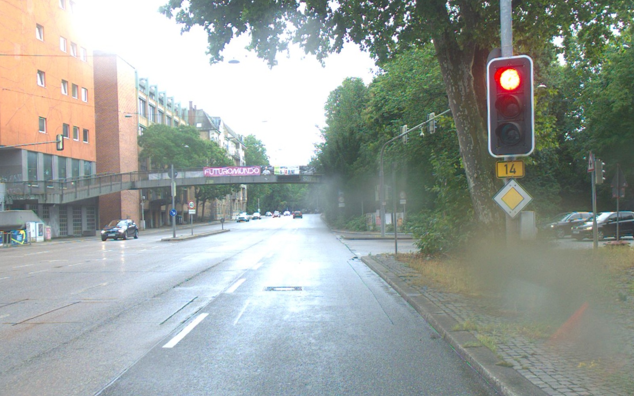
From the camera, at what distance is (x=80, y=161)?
6890cm

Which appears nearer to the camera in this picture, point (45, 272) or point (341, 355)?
point (341, 355)

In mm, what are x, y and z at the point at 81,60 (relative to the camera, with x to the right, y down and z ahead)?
(-23614, -13140, 69740)

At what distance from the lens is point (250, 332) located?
358 inches

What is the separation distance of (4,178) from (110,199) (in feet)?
63.5

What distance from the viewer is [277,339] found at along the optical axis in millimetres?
8539

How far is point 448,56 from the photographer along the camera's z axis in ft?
75.6

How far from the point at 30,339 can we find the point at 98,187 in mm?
58470

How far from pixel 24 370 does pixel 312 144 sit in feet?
221

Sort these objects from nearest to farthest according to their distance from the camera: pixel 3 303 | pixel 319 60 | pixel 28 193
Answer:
pixel 3 303 → pixel 319 60 → pixel 28 193

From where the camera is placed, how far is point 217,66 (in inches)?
755

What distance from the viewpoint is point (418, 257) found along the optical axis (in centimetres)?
2136

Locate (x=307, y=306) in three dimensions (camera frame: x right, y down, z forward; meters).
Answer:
(-0.16, 1.73, 11.53)

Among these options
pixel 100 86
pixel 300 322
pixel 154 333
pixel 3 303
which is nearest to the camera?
pixel 154 333

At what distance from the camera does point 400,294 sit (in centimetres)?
1279

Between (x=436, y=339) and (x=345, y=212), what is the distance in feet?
177

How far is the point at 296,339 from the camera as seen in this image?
8.54 meters

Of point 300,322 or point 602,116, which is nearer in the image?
point 300,322

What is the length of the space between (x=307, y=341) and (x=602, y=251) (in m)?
16.5

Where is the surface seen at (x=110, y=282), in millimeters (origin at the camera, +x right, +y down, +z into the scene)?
(-4962, 1939, 16600)

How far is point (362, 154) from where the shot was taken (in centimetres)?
6969

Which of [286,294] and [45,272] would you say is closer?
[286,294]

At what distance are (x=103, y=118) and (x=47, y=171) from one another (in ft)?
54.2
